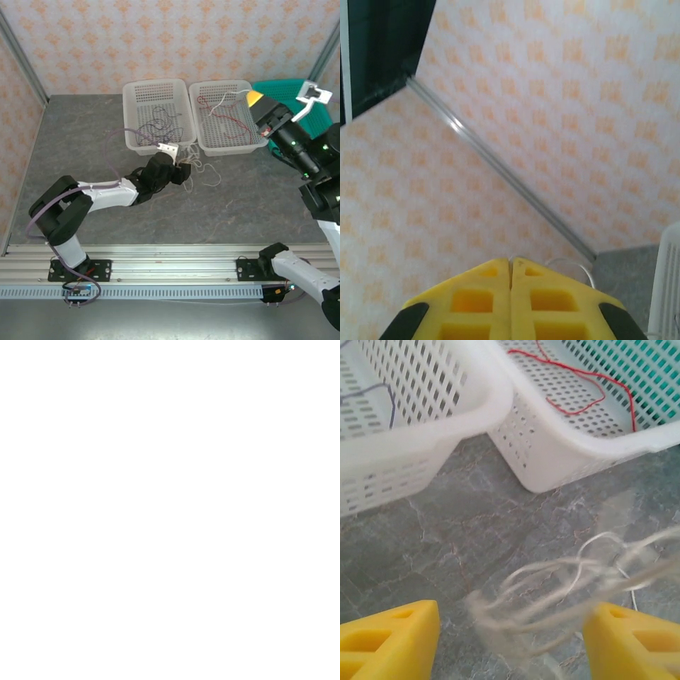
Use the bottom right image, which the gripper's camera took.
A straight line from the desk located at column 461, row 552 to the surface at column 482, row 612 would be 46 mm long.
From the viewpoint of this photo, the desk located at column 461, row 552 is 209 mm away.
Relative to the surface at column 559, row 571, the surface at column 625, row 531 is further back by 45 mm.
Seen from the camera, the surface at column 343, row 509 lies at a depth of 173 mm.
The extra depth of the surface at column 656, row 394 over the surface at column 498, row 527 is 103 mm.
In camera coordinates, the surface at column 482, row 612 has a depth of 191 mm.
